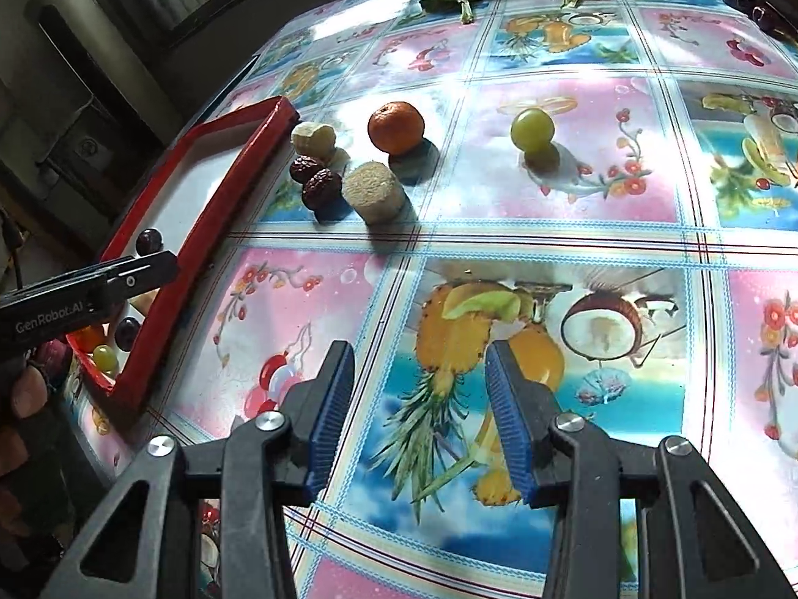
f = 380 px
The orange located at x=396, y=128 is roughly 3.5 cm across.
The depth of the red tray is 29.5 cm.
